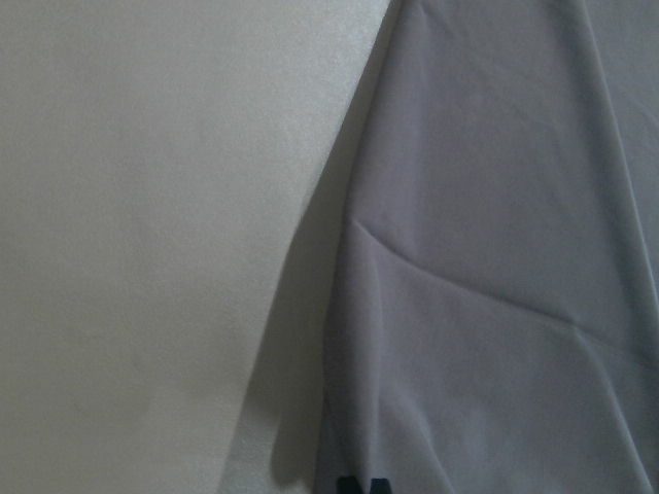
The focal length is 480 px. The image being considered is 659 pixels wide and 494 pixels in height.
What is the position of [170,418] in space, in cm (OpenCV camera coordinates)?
(-5.4, 5.7, 16.3)

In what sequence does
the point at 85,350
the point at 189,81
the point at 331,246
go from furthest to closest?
the point at 331,246, the point at 189,81, the point at 85,350

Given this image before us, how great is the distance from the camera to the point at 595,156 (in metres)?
0.277

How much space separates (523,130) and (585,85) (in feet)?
0.198

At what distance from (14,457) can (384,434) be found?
0.127m

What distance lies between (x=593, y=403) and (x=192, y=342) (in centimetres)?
22.1

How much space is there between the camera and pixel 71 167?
15.4 cm

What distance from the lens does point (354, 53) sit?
206mm

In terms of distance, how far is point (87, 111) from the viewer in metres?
0.157

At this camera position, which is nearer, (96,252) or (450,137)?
(96,252)

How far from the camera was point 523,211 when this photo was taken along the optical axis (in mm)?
247

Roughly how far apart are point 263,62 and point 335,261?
0.083 m

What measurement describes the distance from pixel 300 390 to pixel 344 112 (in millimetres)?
115

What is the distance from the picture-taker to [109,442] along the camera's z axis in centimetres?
15.4

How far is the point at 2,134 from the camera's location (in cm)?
14.5

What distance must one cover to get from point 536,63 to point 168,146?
0.661 ft

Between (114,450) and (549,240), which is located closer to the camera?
(114,450)

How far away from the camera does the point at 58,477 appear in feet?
0.480

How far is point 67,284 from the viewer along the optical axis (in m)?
0.151

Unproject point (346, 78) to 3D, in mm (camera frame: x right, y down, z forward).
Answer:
(7, -73, 203)

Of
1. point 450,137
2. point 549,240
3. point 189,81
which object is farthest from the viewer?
point 549,240

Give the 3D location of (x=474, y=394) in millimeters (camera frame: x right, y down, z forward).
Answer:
(67, 67, 223)
